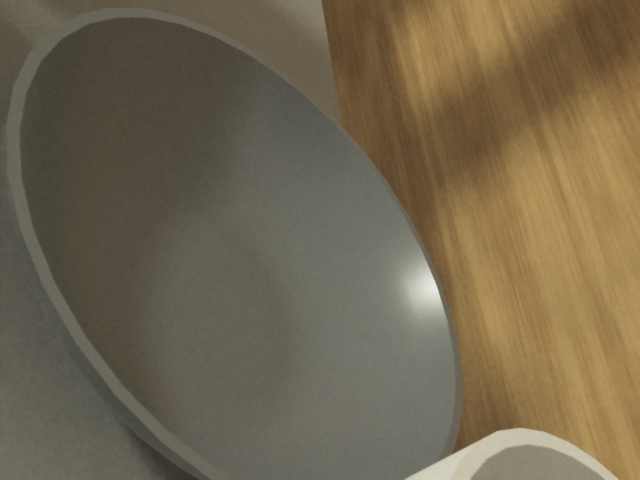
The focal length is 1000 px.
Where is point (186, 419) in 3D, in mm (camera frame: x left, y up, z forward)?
(31, -42, 233)

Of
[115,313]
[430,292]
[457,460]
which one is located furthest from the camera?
[430,292]

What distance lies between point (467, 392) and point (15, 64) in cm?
36.4

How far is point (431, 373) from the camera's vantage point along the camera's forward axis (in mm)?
277

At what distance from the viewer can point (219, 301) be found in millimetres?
264

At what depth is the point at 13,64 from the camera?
26.2 cm

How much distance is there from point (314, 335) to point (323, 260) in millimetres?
25

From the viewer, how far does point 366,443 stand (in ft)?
0.842

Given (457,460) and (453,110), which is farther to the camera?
(453,110)

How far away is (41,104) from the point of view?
0.745ft

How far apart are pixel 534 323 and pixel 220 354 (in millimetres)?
323

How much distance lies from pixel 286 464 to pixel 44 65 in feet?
0.356

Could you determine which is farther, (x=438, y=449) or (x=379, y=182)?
(x=379, y=182)

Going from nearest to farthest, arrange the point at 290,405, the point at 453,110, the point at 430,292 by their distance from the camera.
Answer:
the point at 290,405 < the point at 430,292 < the point at 453,110

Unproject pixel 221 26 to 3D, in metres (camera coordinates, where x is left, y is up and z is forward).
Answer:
(0.034, 0.075, 0.349)

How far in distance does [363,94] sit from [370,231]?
45.5 cm

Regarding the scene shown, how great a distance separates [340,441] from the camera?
25.6 centimetres

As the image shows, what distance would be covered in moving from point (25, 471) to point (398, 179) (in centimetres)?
49.6

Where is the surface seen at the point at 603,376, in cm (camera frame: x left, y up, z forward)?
(-14.2, -6.8, 49.9)

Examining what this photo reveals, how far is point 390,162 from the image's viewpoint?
0.689 metres

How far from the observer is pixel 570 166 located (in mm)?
567

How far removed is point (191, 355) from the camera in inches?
9.68
